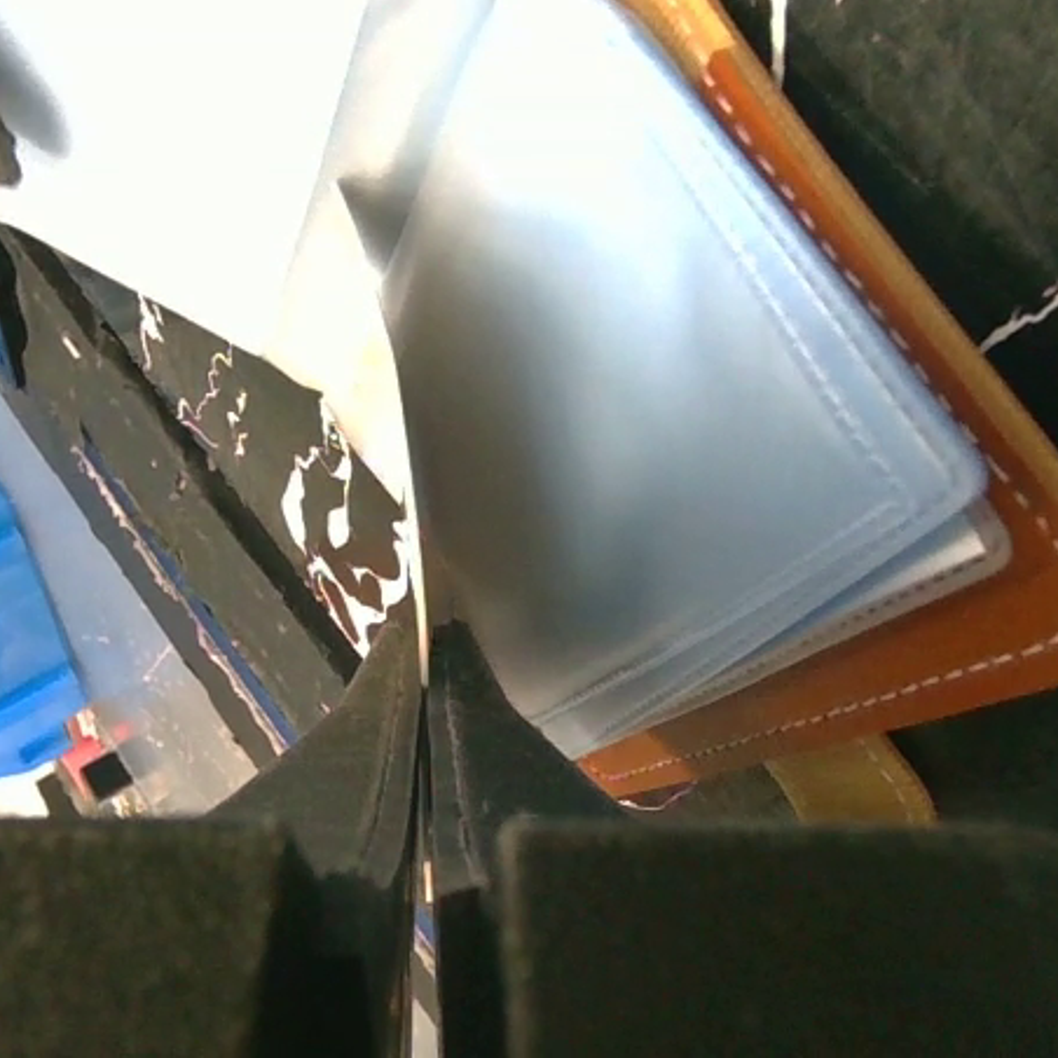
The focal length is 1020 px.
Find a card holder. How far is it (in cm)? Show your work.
Pixel: (689, 450)
Opposite edges: (432, 160), (784, 630)
Span in pixels = √((784 - 432)² + (630 - 160)²) = 587 px
Actual span ≈ 6.3 cm
Distance from the camera = focal length × actual span / span in pixels = 1020 × 6.3 / 587 = 10.9 cm
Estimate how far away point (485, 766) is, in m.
0.089
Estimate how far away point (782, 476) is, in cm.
9.2
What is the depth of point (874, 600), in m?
0.089
